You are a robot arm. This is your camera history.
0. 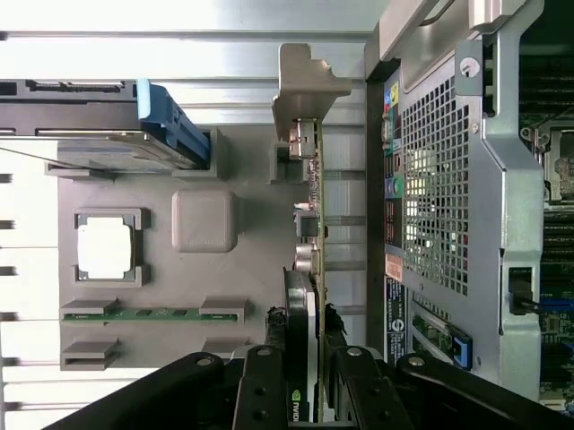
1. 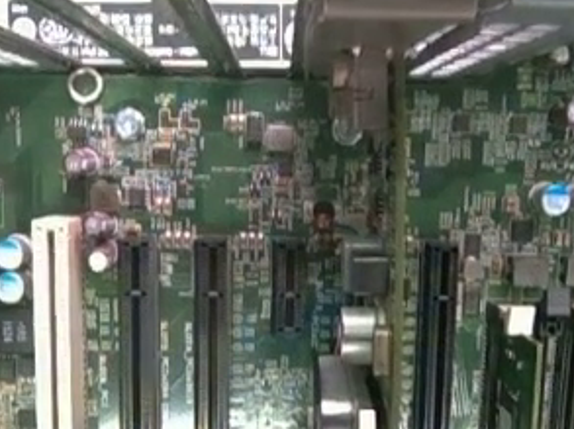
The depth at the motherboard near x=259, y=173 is two hundred eleven millimetres.
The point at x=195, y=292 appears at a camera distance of two hundred thirteen millimetres.
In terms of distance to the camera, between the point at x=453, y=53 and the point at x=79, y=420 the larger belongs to the point at x=79, y=420.
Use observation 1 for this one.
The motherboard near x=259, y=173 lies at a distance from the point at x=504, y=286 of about seventy-five millimetres.
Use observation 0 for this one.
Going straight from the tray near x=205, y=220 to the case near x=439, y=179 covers one hundred twenty-seven millimetres.
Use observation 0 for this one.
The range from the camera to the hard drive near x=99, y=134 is one hundred forty-eight millimetres.
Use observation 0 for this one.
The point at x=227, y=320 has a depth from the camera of two hundred seventy-four millimetres.
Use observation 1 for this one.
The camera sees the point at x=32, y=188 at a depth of two hundred eleven millimetres.
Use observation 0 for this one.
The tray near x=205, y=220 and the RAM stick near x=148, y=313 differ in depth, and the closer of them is the tray.
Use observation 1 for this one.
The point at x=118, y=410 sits two hundred fifteen millimetres from the camera.
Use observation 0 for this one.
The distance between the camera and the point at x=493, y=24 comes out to one hundred forty-six millimetres.
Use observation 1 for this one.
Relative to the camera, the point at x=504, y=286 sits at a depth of two hundred thirteen millimetres.
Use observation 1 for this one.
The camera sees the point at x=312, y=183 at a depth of two hundred eleven millimetres.
